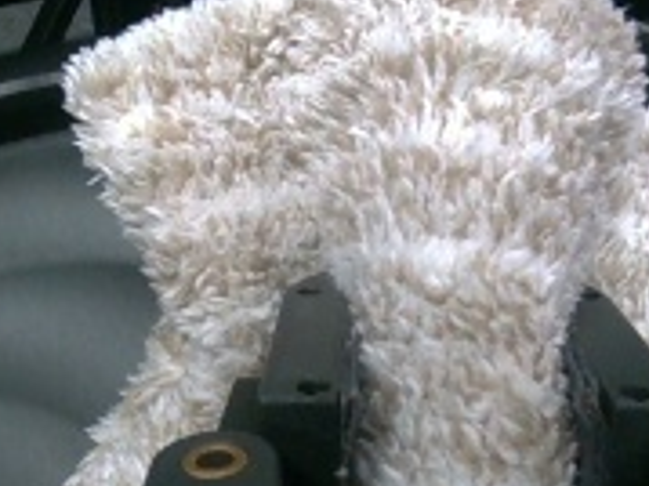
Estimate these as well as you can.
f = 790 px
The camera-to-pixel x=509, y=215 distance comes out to 9.4 cm.
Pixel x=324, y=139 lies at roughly 11.5 cm from the camera.
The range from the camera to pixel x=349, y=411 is 8.1 cm.
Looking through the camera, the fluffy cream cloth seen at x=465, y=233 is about 9.4 cm away.
